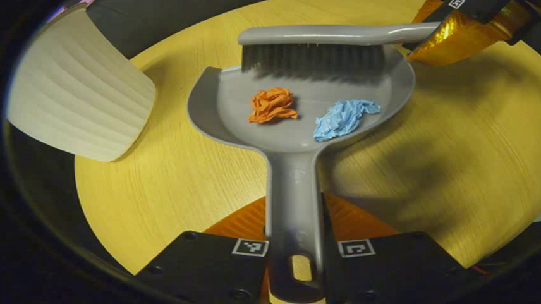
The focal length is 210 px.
the surface at (389,239) camera distance (cm): 7
the surface at (262,242) camera range (cm): 8
the surface at (340,236) observed depth (cm): 9
